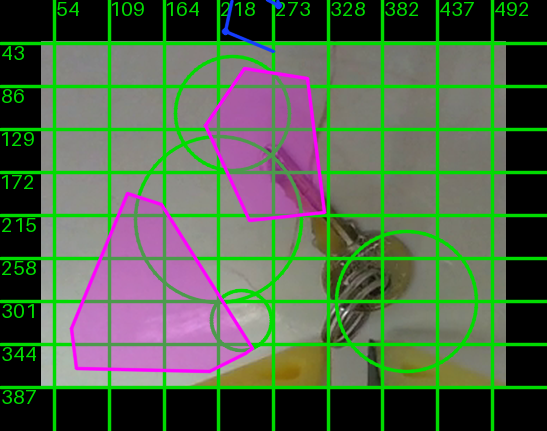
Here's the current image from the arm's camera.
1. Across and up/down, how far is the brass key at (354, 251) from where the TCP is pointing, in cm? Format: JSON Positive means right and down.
{"right_cm": 0.0, "down_cm": -1.7}
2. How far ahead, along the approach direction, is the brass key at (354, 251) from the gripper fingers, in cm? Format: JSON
{"value_cm": 1.1}
